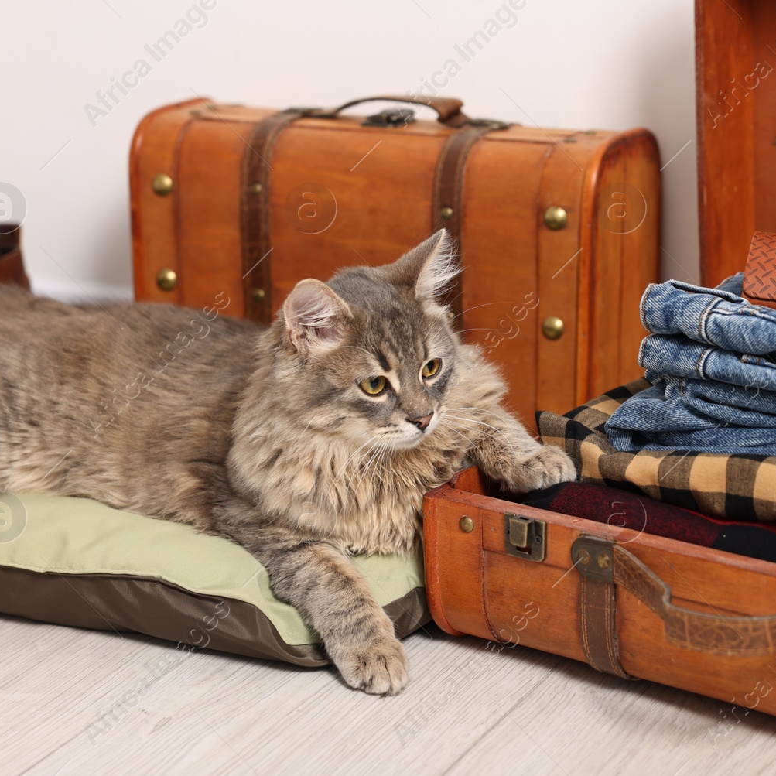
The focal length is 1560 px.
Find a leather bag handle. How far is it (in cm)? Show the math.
Location: (434, 103)
Opposite edges: (306, 111), (470, 117)
Apparent span = sqrt((470 - 306)^2 + (117 - 111)^2) = 164 px
Real span: about 12.7 cm
Depth = focal length * real span / apparent span = 1560 * 12.7 / 164 = 120.8 cm
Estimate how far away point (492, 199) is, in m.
1.146
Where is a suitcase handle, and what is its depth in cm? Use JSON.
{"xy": [744, 627], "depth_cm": 86.0}
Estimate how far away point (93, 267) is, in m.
1.564
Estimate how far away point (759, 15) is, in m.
1.079
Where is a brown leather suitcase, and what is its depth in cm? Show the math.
Location: (391, 200)
Opposite edges: (131, 175), (658, 264)
Apparent span = sqrt((658 - 131)^2 + (264 - 175)^2) = 534 px
Real span: about 40.7 cm
Depth = focal length * real span / apparent span = 1560 * 40.7 / 534 = 118.9 cm
